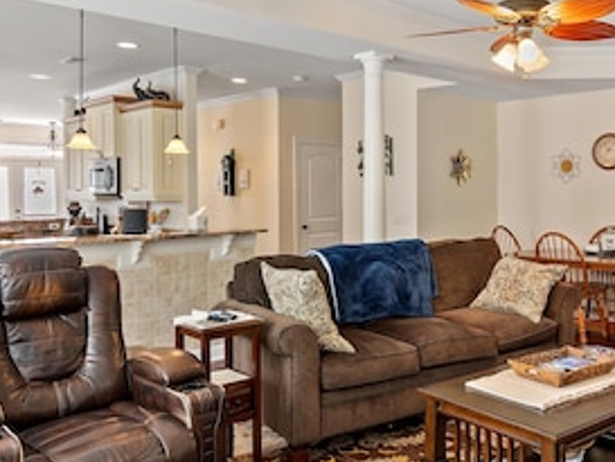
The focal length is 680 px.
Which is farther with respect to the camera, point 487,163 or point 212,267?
point 487,163

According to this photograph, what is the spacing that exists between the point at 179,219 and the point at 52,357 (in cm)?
434

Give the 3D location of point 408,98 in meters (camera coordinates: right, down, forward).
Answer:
(0.94, -1.21, 6.03)

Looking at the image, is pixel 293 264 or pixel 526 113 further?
pixel 526 113

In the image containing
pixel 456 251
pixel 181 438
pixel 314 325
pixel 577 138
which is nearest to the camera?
pixel 181 438

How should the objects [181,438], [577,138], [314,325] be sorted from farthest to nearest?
1. [577,138]
2. [314,325]
3. [181,438]

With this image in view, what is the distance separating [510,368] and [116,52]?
4.67m

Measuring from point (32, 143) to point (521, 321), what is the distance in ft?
36.8

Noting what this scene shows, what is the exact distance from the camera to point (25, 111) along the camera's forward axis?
10.4 meters

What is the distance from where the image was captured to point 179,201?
7.15m

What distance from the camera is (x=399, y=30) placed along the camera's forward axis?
15.5 ft

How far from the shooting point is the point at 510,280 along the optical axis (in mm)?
4407

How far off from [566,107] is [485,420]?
16.7ft

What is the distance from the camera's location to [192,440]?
2.63m

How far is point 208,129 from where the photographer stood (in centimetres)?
924

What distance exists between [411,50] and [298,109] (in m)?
3.38

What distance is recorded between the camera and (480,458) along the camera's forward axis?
276 cm

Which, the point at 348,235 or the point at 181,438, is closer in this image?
the point at 181,438

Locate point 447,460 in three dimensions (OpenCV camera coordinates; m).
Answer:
(0.65, 1.04, 3.08)

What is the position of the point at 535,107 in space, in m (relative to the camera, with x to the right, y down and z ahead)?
(2.51, -1.36, 7.11)

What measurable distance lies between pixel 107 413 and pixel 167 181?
4.33m

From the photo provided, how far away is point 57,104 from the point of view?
31.1ft

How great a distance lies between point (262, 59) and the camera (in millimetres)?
6237
